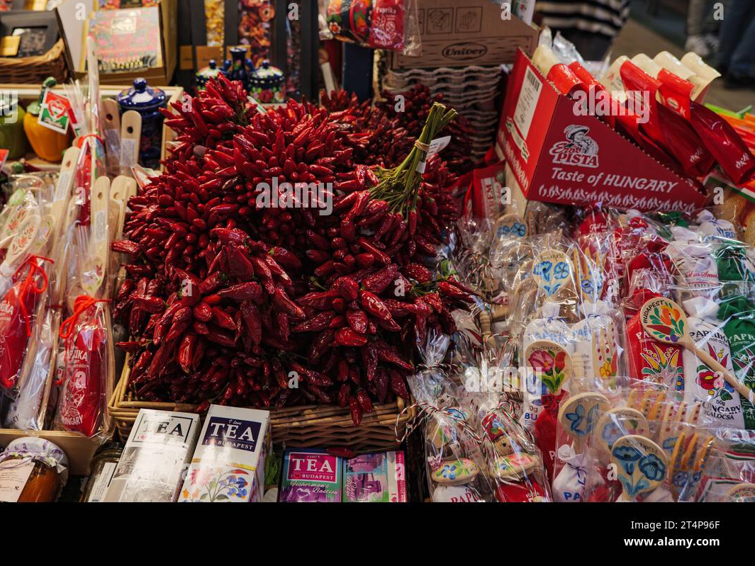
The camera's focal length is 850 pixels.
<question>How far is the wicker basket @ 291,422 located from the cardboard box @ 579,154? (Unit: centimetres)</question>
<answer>52.6 cm</answer>
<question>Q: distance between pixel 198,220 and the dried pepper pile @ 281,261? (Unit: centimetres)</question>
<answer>10.9 cm</answer>
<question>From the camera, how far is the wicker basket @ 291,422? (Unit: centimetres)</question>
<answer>99.7 cm</answer>
